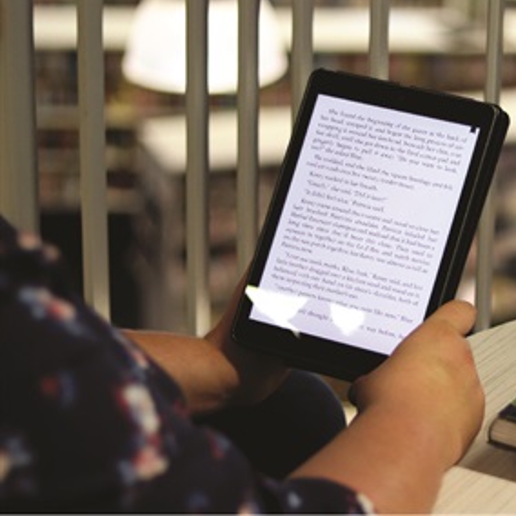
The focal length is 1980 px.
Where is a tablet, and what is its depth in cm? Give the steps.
Position in the image: (367, 222)
Edge pixels: (291, 364), (433, 91)
Size in pixels = √((433 - 291)² + (364 - 91)²) = 308 px
Actual size ≈ 20.0 cm
Depth = focal length · actual size / size in pixels = 1980 · 20.0 / 308 = 128.6 cm
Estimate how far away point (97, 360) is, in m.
0.975
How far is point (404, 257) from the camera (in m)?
1.269
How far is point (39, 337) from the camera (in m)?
0.969
